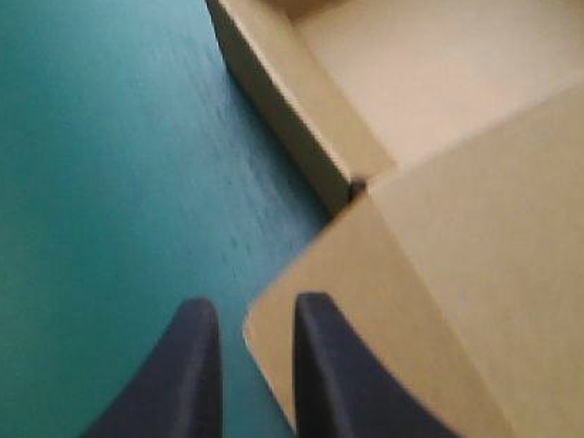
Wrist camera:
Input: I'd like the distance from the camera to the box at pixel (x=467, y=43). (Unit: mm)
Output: About 521 millimetres.
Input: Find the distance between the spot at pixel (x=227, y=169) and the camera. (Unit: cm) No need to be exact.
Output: About 50 centimetres.
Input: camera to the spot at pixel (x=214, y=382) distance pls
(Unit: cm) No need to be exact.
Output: About 11 centimetres.
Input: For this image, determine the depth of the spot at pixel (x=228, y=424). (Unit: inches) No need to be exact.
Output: About 17 inches.
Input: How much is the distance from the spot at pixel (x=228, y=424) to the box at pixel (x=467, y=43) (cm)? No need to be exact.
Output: About 32 centimetres.
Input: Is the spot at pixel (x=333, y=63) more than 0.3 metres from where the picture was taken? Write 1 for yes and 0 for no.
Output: 1
